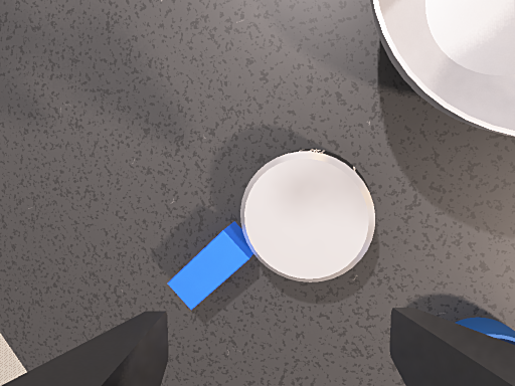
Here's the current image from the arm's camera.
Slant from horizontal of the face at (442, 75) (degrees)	46
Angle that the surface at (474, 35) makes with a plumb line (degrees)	90
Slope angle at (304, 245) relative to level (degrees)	0
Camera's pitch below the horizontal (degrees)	72
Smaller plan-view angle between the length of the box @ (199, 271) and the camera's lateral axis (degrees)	45
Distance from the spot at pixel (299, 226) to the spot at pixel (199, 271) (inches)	3.3
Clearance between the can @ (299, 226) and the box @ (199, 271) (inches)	0.3
